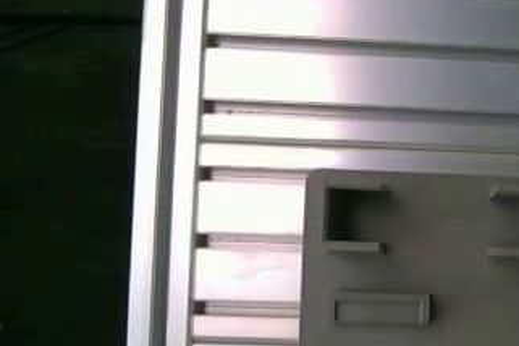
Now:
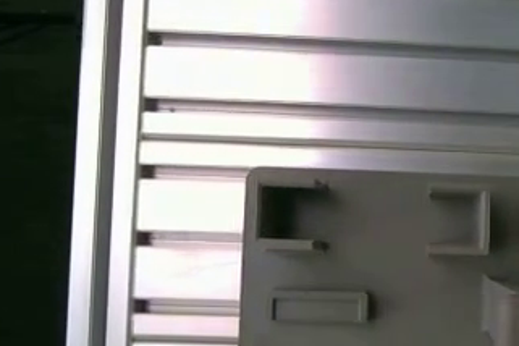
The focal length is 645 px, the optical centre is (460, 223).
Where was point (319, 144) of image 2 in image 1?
[377, 147]
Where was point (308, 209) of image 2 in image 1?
[366, 211]
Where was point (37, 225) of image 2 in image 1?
[56, 226]
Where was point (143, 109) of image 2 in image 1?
[202, 111]
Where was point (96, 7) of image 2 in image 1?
[156, 9]
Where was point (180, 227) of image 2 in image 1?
[237, 229]
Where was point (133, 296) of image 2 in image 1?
[193, 298]
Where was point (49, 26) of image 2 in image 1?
[72, 27]
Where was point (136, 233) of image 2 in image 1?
[196, 235]
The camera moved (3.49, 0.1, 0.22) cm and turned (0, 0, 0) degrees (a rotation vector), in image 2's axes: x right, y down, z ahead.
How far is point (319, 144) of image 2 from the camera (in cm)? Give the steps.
In image 1: (377, 147)
Lens distortion: small
With the camera's turn undone = (377, 147) rotated by (0, 0, 0) degrees = (377, 147)
Parallax in x = 377 - 319 = 58 px
Pixels from centre = 377 - 460 = -83 px
Depth = (focal length · move right - pixels from centre · move ahead) / parallax = (645 · 3.49 - (-83) · 0.22) / 58 = (2251.05 - (-18.26)) / 58 = 2269.31 / 58 = 39.1 cm
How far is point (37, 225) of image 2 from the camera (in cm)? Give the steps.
In image 1: (56, 226)
Lens distortion: too large to triangulate
Depth ≈ 120.2 cm
